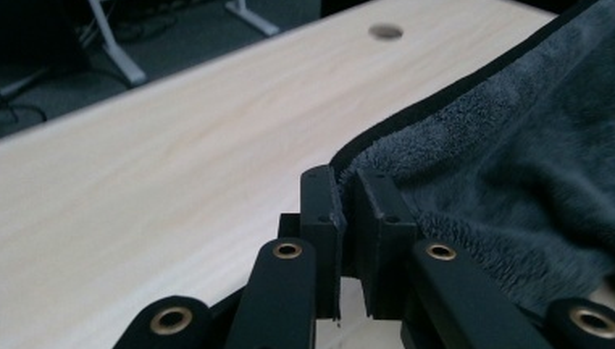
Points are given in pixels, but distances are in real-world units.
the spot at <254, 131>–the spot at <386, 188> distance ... 27.2 centimetres
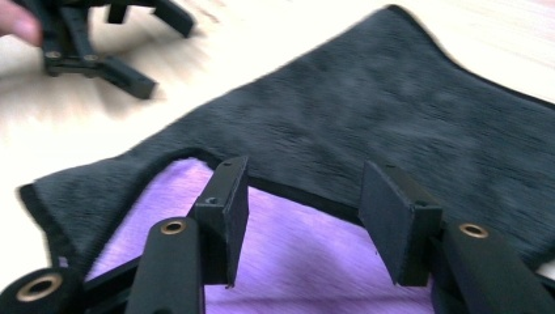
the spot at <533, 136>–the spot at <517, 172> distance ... 2.9 centimetres
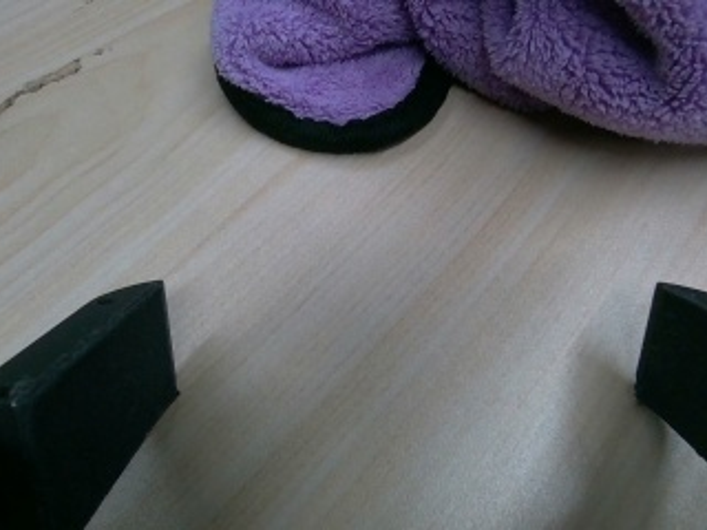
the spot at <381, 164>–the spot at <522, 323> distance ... 5.3 centimetres
